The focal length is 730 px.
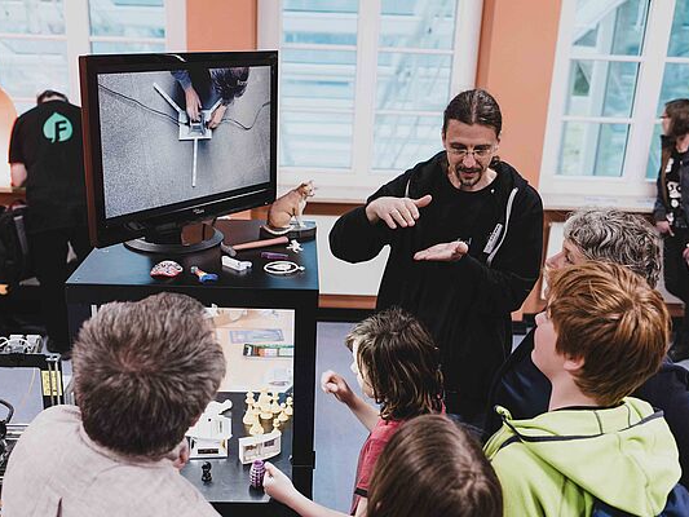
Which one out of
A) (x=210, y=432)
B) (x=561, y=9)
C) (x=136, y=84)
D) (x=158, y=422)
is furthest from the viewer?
(x=561, y=9)

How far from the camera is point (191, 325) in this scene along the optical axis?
1.16 meters

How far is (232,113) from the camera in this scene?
82.5 inches

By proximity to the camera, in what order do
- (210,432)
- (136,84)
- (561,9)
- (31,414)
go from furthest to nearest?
(561,9) > (31,414) > (210,432) > (136,84)

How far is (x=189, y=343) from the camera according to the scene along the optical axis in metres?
1.14

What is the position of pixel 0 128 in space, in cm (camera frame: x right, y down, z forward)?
(-187, -71, 392)

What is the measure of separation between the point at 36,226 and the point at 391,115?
6.81 feet

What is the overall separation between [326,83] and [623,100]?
1.85 m

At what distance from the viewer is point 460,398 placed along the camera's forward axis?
2083 mm

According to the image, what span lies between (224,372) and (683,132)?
355 centimetres

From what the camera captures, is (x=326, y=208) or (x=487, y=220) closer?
(x=487, y=220)

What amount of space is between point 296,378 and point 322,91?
2.60 m

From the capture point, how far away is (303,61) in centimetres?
420

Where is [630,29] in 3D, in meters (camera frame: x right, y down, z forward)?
(1.70, -1.37, 4.36)

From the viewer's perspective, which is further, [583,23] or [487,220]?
[583,23]

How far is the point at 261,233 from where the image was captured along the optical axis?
2287 millimetres

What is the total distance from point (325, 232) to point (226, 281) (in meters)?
2.40

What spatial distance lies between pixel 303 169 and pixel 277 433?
2405 millimetres

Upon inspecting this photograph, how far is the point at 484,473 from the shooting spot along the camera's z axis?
102cm

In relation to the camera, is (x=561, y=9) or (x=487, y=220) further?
(x=561, y=9)

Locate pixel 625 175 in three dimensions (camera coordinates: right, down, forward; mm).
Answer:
(1717, -511, 4482)

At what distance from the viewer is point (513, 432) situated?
1225mm

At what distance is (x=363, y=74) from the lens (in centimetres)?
419
